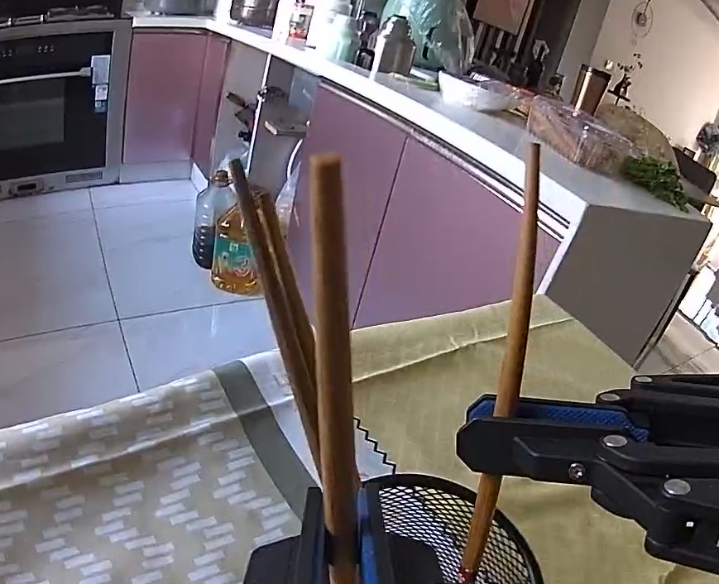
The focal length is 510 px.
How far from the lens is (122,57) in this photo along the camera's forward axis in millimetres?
1819

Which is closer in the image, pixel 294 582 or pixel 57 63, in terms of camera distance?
pixel 294 582

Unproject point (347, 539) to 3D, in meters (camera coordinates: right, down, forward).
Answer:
(-0.002, 0.051, 0.097)

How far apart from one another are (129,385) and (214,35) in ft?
4.936

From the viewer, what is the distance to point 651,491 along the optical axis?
0.346ft

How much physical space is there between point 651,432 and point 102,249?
74.02 inches

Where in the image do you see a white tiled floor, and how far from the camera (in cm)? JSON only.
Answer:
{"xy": [22, 299], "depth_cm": 137.7}

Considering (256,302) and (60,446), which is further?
(256,302)

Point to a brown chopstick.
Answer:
[333, 366]

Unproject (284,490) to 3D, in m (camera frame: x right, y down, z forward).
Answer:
(-0.042, 0.110, 0.267)

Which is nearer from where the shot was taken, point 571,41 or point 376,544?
point 376,544

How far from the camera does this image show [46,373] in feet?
3.842

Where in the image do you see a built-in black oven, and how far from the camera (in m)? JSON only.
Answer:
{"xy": [26, 109], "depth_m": 1.709}

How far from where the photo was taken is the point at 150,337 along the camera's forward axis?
1394 mm

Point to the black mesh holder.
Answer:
[505, 567]

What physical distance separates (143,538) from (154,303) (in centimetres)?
141.9

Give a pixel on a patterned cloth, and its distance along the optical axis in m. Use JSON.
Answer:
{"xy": [47, 523], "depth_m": 0.204}

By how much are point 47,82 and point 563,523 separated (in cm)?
224.7

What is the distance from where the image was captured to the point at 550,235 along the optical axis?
0.721 m

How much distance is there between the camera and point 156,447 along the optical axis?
0.259 m

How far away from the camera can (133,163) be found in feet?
7.030

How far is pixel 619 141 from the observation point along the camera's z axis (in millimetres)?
871
